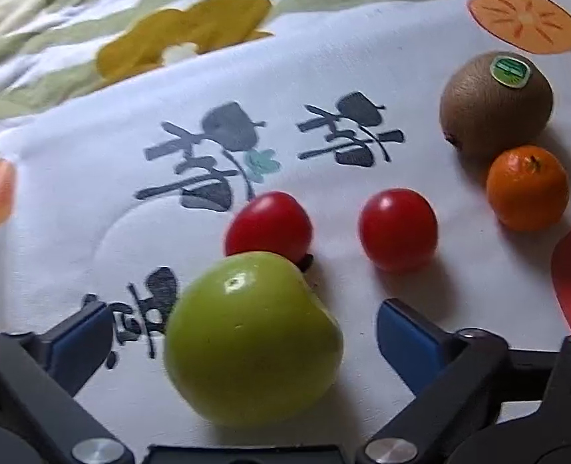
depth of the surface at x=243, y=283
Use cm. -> about 12.8 cm
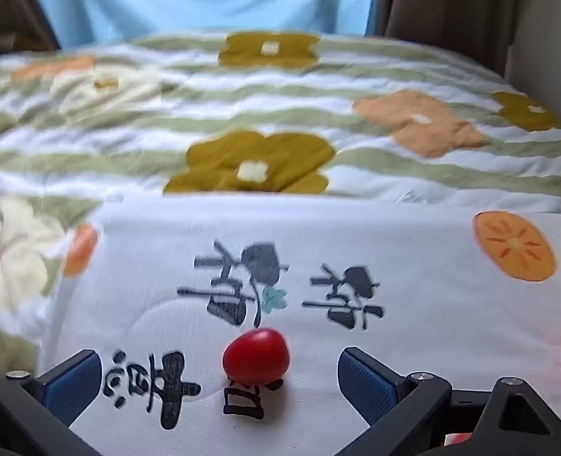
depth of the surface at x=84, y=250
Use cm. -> about 26.7 cm
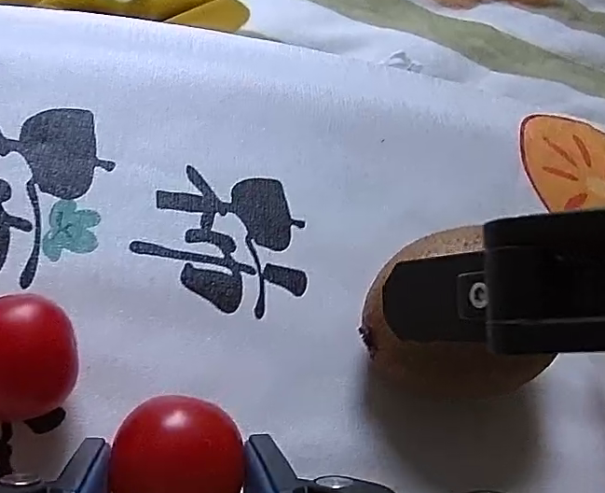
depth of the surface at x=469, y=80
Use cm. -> about 61.2 cm
